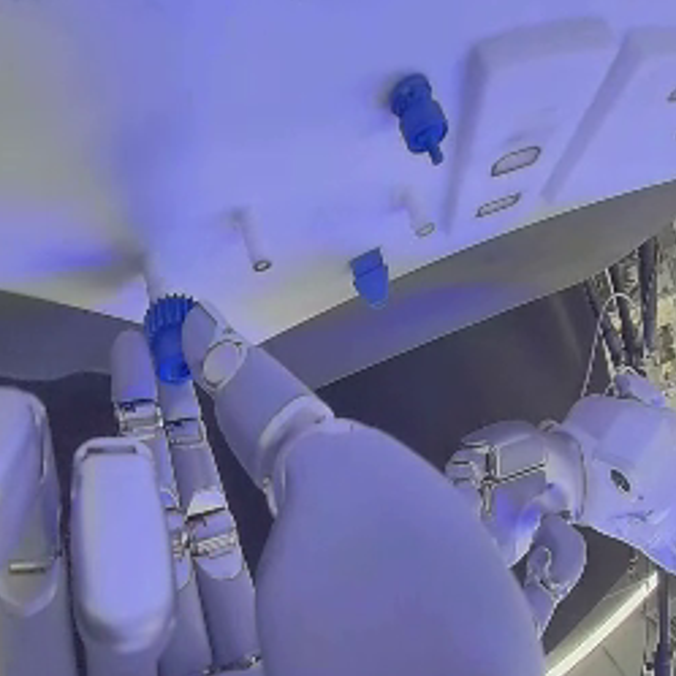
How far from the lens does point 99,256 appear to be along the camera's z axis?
0.116 m

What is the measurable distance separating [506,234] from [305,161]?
0.633ft

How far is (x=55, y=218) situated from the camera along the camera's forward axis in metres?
0.090

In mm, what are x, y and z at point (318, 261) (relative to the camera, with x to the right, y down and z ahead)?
(-10, -34, 206)

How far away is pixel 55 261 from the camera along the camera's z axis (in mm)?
105

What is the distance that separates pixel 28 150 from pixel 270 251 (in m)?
0.114

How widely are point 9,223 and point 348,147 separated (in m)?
0.110

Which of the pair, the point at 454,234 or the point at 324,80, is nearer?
the point at 324,80

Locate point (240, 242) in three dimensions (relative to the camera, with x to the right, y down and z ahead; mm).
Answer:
(-41, -34, 156)

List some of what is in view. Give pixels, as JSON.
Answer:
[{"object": "board", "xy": [318, 17]}, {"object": "small blue gear", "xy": [169, 327]}]

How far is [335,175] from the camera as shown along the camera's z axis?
0.140m

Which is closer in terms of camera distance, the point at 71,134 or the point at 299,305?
the point at 71,134

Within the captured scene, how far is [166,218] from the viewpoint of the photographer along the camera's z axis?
0.391ft

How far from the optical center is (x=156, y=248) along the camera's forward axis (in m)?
0.131

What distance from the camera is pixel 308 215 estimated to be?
0.159m

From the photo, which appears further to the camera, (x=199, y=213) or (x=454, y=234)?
(x=454, y=234)

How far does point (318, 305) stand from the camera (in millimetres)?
270

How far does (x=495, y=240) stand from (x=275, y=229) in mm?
180
